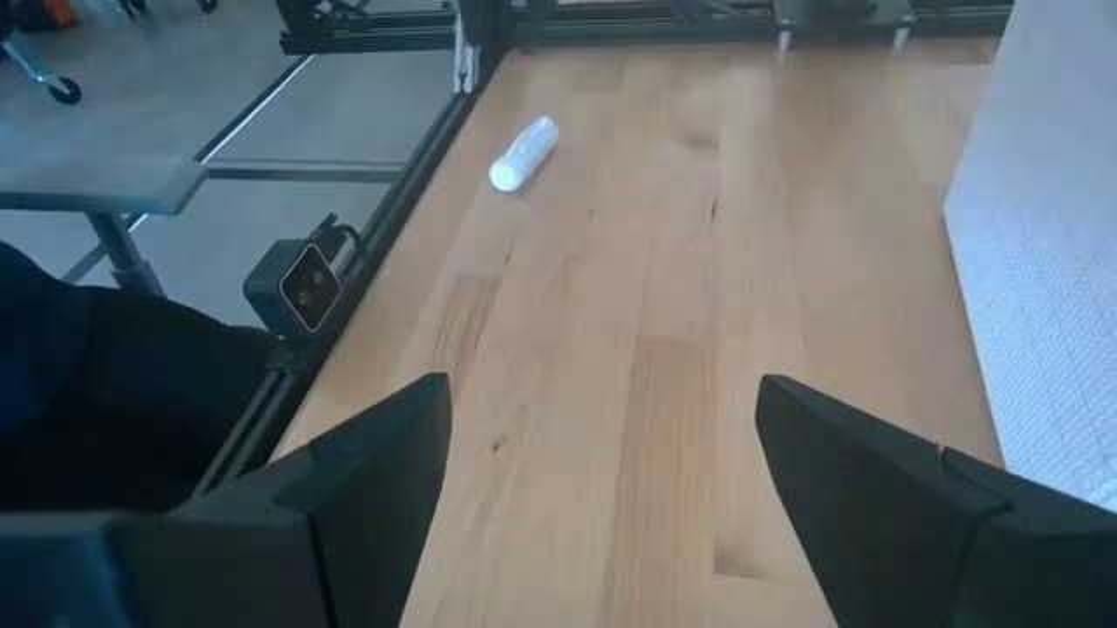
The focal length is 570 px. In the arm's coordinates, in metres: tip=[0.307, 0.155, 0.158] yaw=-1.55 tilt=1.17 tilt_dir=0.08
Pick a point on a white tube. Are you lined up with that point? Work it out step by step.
White tube: at (526, 150)
Where the gripper would land if it went straight down: below the image
Offset right in the image ≈ -0.053 m
Offset up in the image ≈ 0.351 m
Image right, in the arm's axes = (cos(yaw), sin(yaw)) = (cos(-1.55), sin(-1.55)) = (0.021, -1.000)
Image up, in the arm's axes = (-sin(yaw), cos(yaw)) = (1.000, 0.021)
Move = offset right × image right + offset up × image up = -0.053 × (0.021, -1.000) + 0.351 × (1.000, 0.021) = (0.350, 0.060) m
Target = tip + move = (0.307, 0.155) + (0.350, 0.060) = (0.657, 0.215) m
Length of the move = √(0.350² + 0.060²) = 0.355 m
Lined up (within 0.02 m)? 0.355 ≥ 0.02, so no
